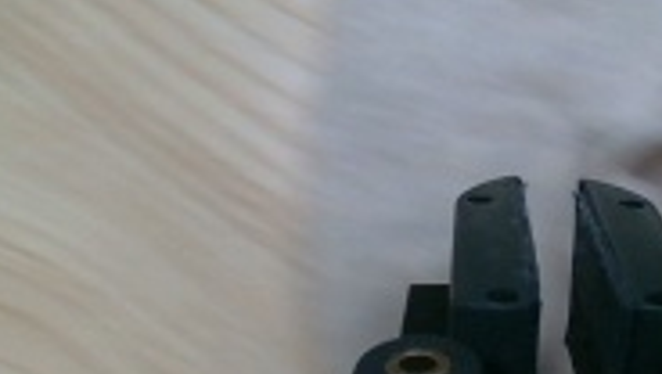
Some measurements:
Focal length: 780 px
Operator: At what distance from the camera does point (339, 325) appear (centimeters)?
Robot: I'd estimate 13 centimeters.
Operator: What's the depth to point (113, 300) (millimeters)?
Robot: Around 140 millimeters.
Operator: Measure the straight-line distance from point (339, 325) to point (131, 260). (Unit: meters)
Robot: Somewhere around 0.04 meters.
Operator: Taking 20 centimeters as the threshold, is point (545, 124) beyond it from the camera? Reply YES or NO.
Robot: NO
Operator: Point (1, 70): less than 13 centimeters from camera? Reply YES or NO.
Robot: NO
